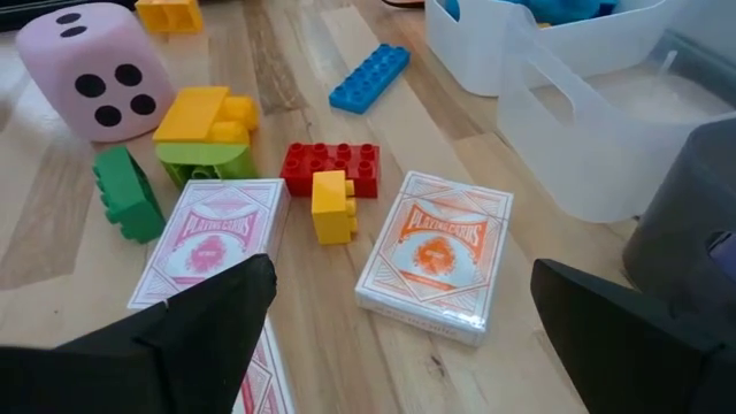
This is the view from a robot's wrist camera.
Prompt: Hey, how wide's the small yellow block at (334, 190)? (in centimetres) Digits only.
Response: 2.5

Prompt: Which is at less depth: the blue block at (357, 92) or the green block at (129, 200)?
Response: green block

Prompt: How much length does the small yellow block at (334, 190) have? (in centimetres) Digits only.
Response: 4.2

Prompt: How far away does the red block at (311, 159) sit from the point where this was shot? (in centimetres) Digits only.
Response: 25.3

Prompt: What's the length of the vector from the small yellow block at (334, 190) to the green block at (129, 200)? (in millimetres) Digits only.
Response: 121

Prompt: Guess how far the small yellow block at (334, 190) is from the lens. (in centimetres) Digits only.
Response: 21.6

